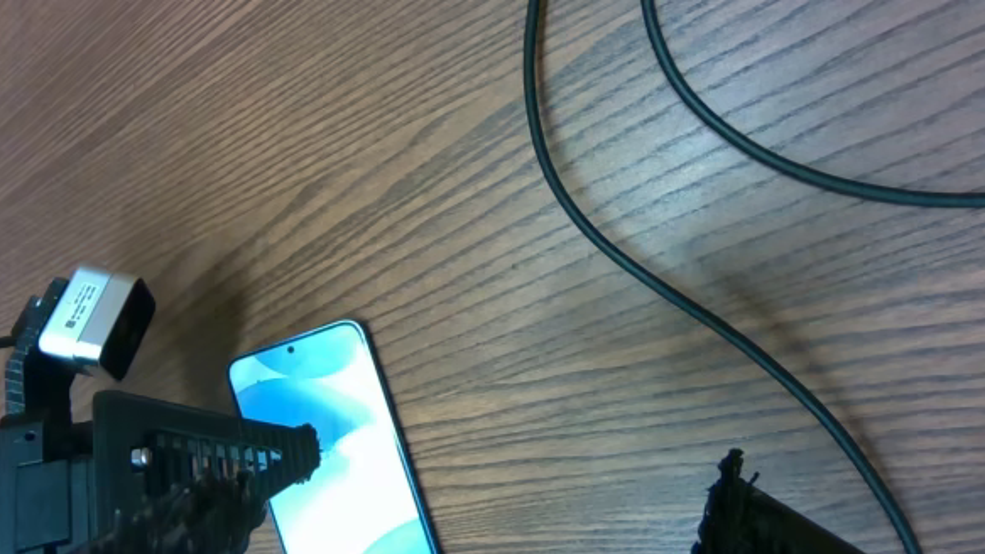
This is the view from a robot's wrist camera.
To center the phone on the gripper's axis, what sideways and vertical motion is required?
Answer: left: 66 mm; down: 145 mm
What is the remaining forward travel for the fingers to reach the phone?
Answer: 134 mm
